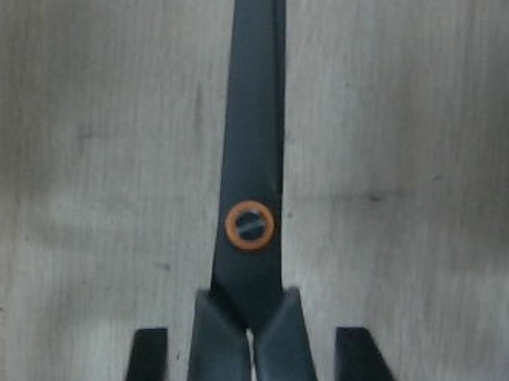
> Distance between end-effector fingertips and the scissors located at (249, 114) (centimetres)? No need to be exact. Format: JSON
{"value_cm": 6}
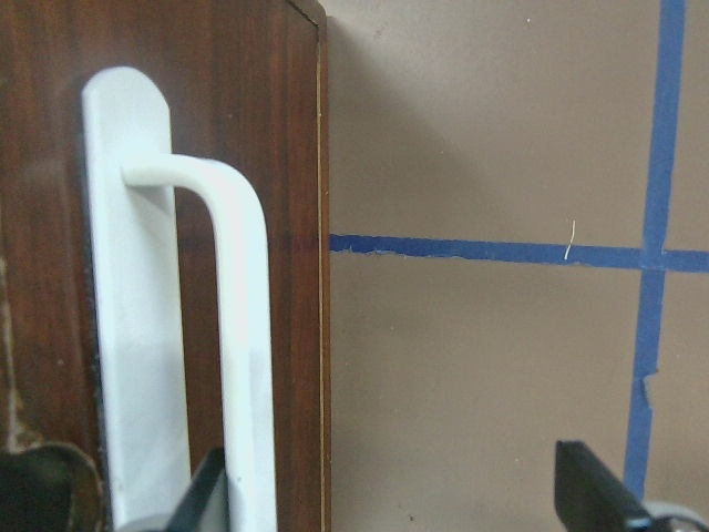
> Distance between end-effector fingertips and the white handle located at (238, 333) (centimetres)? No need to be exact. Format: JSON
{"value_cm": 7}
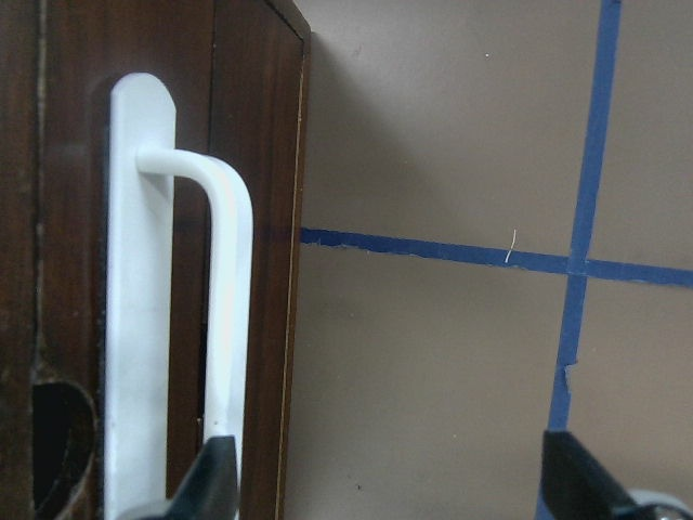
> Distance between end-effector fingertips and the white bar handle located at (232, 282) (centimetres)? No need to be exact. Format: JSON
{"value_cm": 7}
